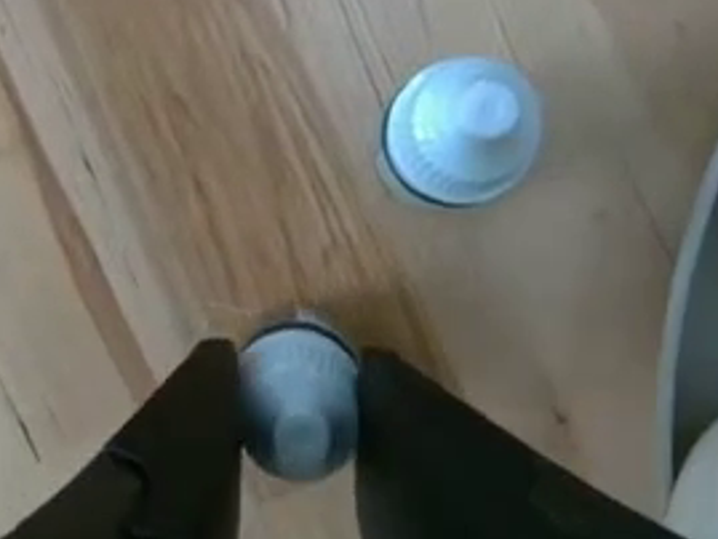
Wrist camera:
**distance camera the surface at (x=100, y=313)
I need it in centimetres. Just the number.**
13.8

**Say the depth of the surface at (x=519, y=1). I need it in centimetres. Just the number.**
13.6

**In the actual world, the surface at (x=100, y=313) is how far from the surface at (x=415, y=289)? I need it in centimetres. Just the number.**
5.1

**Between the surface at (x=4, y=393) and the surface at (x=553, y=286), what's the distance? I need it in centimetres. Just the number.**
9.0

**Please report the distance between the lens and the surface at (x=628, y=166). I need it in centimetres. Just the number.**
13.7

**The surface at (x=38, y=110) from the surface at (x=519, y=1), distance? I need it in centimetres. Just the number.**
7.8

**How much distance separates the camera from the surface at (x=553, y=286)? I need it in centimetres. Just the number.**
13.8

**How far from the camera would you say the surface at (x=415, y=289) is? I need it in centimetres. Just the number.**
13.8

